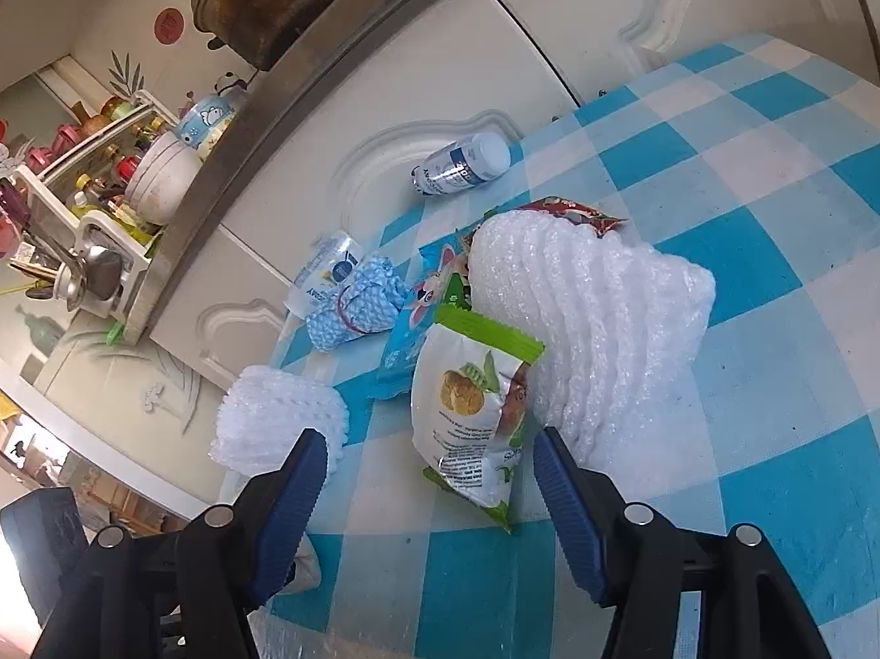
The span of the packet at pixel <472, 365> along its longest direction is 2in.
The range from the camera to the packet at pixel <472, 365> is 5in.
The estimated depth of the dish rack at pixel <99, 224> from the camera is 18in.
